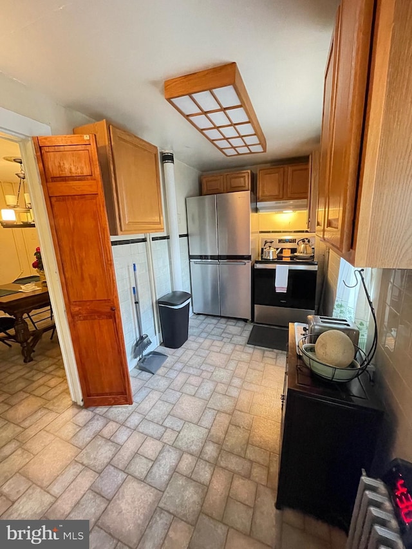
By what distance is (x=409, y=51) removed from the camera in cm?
42

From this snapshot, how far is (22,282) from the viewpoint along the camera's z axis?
11.1 ft

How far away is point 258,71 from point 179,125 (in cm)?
91

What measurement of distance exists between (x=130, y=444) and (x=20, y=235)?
15.4 feet

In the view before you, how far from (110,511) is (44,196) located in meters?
2.00

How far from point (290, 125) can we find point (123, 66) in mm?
1558

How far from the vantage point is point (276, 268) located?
294 centimetres

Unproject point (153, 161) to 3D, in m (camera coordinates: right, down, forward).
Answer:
(-0.50, -1.09, 2.07)

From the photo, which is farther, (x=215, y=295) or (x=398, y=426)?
(x=215, y=295)

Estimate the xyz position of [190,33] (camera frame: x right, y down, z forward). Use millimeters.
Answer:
(-77, -1182, 1053)

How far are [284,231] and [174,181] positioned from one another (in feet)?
6.19

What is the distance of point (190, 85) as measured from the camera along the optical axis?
1.33 meters

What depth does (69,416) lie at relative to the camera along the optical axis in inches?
70.9

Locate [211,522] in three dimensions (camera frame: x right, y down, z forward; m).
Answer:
(0.03, 1.30, 1.13)

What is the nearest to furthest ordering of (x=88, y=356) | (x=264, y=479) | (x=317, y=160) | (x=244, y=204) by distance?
(x=264, y=479)
(x=88, y=356)
(x=317, y=160)
(x=244, y=204)

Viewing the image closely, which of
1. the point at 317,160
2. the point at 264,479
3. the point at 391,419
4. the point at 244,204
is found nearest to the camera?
the point at 391,419

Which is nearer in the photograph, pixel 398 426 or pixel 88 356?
pixel 398 426

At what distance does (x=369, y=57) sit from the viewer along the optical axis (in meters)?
0.50

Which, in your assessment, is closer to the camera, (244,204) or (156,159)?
(156,159)

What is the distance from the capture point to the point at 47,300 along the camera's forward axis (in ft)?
9.35

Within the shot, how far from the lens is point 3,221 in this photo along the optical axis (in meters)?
3.38

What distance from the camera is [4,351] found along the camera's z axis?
285 centimetres

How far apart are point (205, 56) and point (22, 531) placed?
2737 mm
